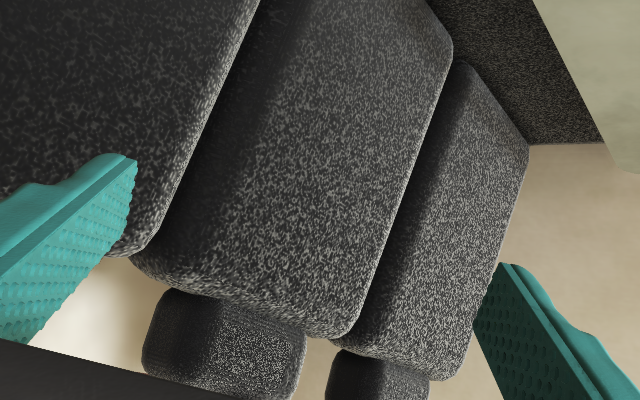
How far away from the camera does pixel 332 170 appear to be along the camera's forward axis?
2.994ft

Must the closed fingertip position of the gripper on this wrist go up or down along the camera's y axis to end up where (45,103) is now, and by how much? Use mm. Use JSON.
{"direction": "up", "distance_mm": 106}

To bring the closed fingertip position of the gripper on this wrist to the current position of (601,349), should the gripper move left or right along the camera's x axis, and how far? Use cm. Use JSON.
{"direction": "right", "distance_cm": 6.9}

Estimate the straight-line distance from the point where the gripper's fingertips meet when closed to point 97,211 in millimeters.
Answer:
65

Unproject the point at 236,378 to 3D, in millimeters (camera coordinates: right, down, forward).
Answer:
(-115, 246, 843)

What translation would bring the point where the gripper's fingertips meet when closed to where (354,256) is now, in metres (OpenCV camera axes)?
(0.058, 0.077, 0.802)

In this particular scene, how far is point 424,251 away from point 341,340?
0.743 ft

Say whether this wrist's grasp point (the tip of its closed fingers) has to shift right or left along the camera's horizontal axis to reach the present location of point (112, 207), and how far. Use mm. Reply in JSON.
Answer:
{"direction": "left", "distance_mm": 52}

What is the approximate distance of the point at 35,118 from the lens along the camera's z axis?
578 millimetres

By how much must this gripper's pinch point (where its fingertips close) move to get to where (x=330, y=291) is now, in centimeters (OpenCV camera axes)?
(1.9, 12.9, 77.0)

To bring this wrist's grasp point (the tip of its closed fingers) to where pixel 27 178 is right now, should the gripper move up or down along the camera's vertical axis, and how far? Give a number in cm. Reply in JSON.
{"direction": "up", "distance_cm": 3.5}

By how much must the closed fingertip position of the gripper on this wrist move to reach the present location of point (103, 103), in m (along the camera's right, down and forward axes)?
(-0.219, -0.113, 0.441)

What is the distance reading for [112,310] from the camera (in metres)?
1.87

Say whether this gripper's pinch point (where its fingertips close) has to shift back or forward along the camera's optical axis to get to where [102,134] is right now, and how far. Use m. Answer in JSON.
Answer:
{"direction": "forward", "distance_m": 0.446}

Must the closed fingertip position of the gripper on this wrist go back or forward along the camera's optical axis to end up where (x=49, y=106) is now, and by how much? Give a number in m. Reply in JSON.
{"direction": "forward", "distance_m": 0.401}

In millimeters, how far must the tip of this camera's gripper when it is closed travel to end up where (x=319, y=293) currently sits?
761

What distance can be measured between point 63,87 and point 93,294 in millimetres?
1356

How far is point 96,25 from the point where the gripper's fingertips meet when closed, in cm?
51.2

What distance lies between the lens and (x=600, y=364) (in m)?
0.14

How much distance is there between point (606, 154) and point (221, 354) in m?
1.24
